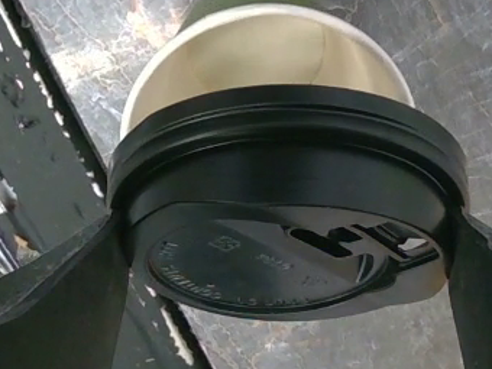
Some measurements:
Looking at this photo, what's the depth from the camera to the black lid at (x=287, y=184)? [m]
about 0.119 m
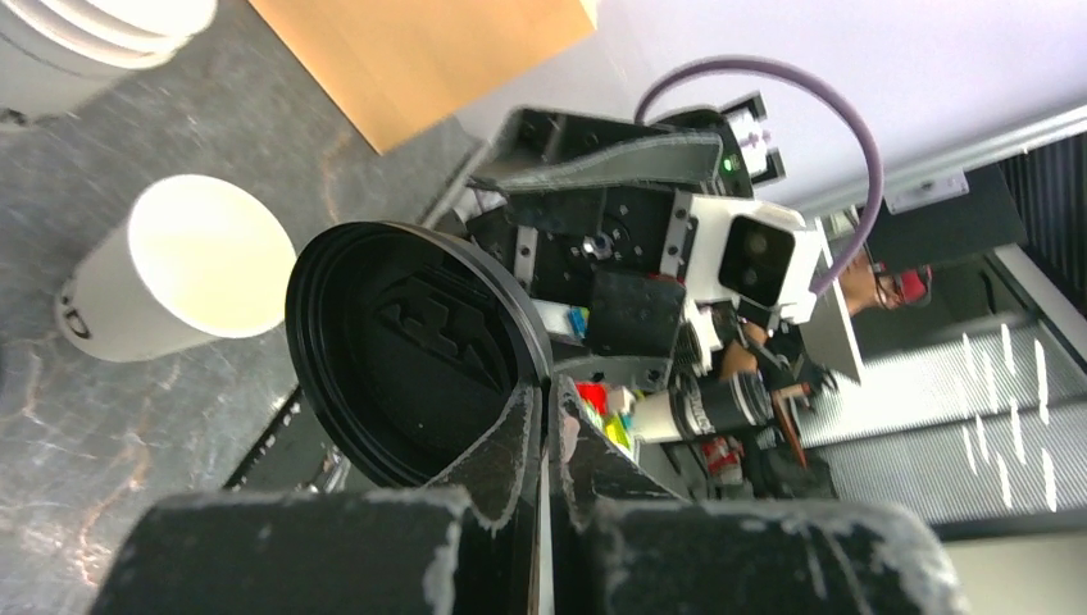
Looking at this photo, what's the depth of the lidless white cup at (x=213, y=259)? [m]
about 0.337 m
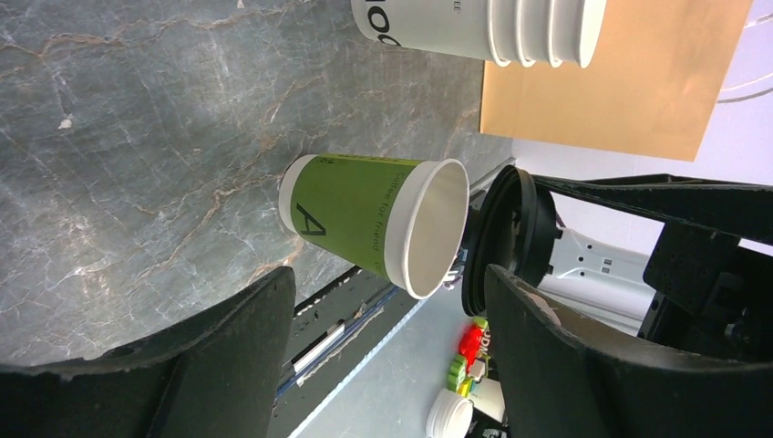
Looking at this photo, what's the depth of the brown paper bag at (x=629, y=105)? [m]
about 0.477 m
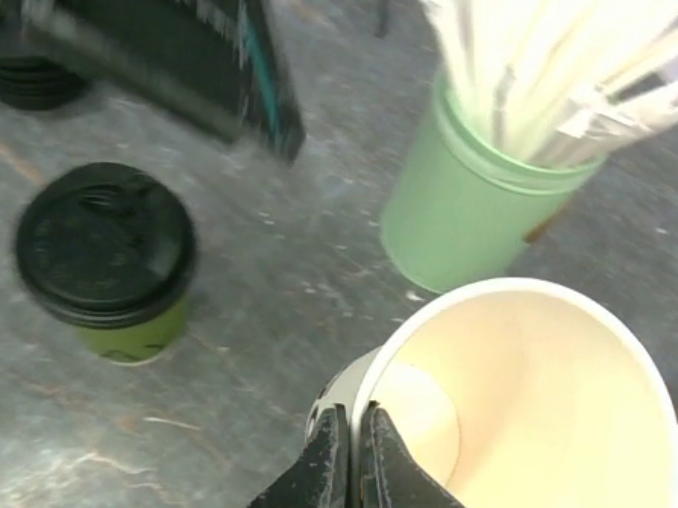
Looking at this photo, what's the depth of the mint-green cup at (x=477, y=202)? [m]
about 0.384 m
